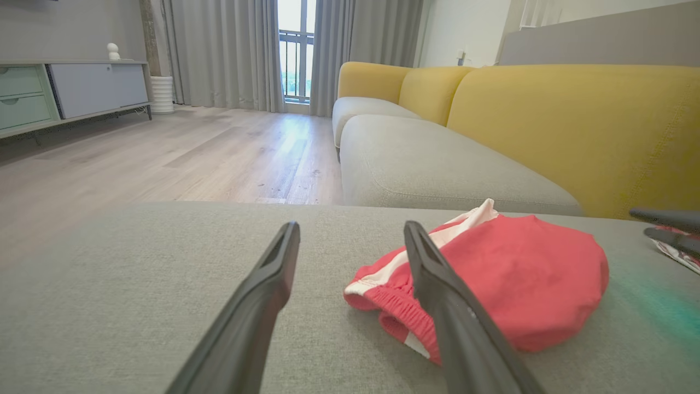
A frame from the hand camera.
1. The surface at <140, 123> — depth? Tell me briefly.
2227 mm from the camera.
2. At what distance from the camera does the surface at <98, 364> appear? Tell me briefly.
About 165 mm from the camera.
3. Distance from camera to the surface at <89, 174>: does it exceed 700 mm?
yes
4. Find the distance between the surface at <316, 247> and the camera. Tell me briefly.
The camera is 295 mm from the surface at <316, 247>.
